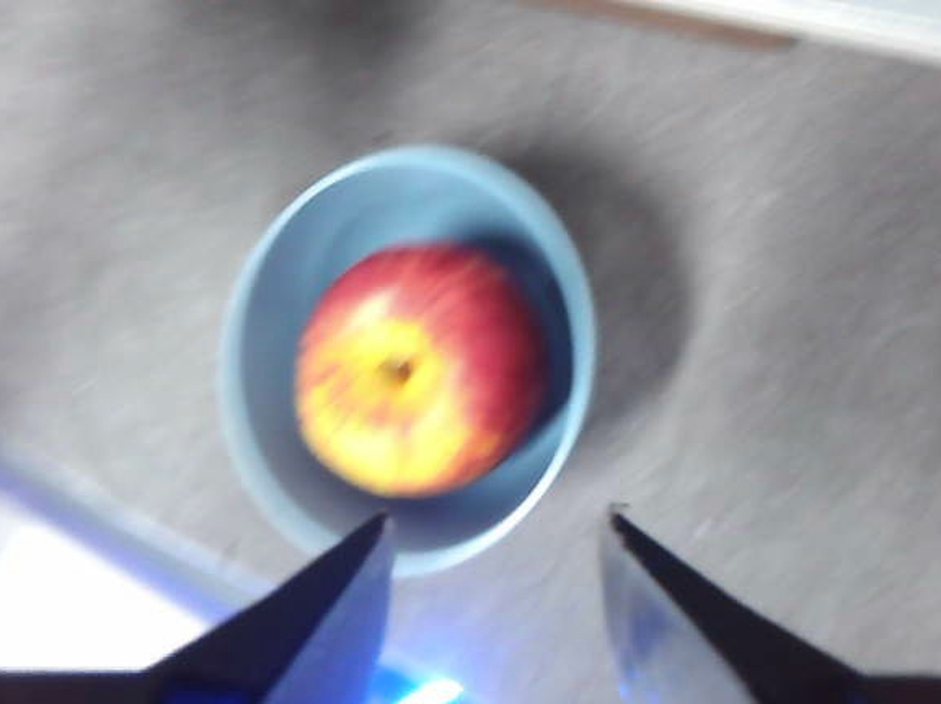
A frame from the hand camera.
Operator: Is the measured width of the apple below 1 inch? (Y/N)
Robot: N
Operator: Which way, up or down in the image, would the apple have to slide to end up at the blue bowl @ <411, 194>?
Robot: up
